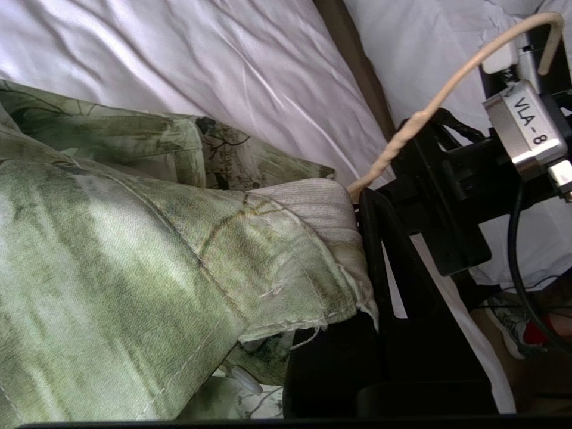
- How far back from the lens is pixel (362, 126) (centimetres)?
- I'd estimate 60.0 cm.
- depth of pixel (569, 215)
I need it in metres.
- Maybe 0.840 m.
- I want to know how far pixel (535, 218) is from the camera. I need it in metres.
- 0.857 m, roughly.
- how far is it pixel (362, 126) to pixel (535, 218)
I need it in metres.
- I'd say 0.554 m.
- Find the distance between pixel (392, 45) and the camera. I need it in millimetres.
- It's roughly 1135 mm from the lens.
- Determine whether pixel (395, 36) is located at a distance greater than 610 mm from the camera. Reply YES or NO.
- YES
